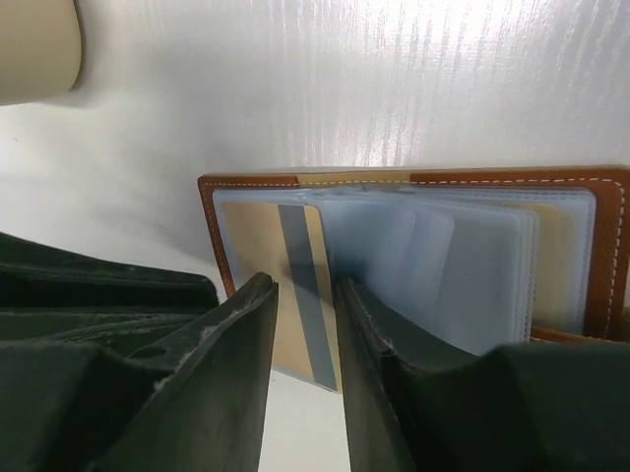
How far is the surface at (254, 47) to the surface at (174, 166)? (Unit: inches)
Approximately 2.9 inches
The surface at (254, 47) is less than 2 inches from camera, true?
No
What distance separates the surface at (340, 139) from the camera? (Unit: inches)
Approximately 5.3 inches
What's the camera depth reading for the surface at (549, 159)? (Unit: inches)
Approximately 4.2 inches
